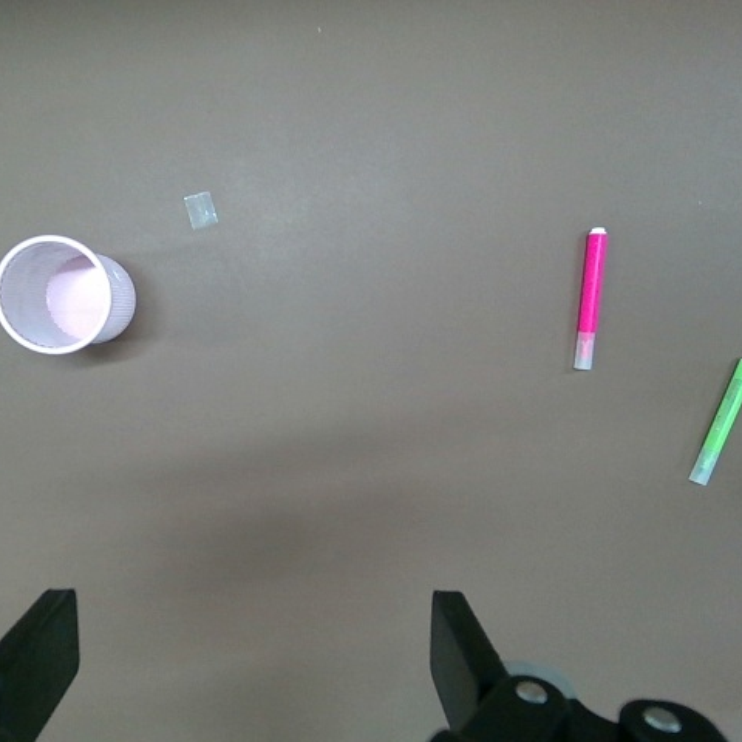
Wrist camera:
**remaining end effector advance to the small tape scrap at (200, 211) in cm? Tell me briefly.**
38.9 cm from the fingertips.

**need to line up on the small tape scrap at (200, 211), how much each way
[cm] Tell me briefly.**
The move is 7.4 cm left and 17.8 cm up.

